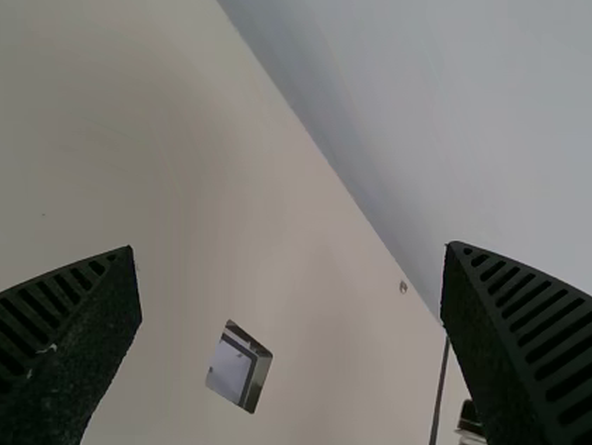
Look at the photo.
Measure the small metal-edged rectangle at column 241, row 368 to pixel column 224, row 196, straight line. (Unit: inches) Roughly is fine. about 5 in
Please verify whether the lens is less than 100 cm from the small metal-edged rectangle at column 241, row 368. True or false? true
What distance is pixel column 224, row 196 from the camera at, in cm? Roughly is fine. about 40 cm
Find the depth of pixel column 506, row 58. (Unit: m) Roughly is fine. about 0.42 m
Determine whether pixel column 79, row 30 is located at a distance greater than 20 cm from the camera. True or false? true
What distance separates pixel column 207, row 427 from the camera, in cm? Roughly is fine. about 37 cm
